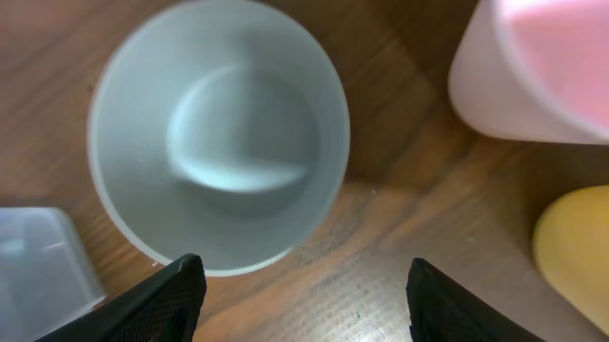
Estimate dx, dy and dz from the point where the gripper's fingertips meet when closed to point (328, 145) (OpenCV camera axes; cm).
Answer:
(1.3, -4.6, 5.0)

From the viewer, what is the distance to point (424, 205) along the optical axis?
0.162m

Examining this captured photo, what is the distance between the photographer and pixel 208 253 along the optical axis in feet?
0.486

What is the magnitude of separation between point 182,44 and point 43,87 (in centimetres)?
13.0

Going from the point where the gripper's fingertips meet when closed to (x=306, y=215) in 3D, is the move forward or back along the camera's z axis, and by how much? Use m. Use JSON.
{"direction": "forward", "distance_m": 0.047}

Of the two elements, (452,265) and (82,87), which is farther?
(82,87)

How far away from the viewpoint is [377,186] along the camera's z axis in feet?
0.546

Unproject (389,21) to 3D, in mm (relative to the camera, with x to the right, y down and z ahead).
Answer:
(48, -80, 166)

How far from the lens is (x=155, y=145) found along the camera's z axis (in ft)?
0.562

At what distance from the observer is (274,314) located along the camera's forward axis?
0.176 m

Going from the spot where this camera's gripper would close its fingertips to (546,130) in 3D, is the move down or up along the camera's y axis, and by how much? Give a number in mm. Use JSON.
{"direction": "up", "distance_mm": 47}

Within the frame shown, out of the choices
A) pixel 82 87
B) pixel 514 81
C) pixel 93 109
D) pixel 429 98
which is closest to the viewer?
pixel 514 81

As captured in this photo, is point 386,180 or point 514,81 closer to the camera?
point 514,81

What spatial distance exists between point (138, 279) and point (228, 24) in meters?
0.161

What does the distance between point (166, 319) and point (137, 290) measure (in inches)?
0.58

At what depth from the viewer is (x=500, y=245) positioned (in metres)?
0.155

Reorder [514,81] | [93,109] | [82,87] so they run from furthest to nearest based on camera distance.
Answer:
[82,87]
[93,109]
[514,81]

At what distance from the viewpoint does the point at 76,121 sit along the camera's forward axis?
201mm

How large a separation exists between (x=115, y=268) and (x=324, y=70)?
0.178m

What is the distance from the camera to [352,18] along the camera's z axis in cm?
17.0

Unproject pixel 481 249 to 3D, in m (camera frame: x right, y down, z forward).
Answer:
(0.092, 0.041, 0.157)

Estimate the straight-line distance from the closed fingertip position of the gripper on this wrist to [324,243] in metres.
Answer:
0.078

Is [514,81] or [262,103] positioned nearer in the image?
[514,81]

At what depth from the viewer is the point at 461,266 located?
15.8 centimetres

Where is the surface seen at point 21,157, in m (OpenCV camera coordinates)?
(-0.192, -0.009, 0.209)

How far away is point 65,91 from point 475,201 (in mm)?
260

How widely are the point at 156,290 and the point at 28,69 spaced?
0.222 m
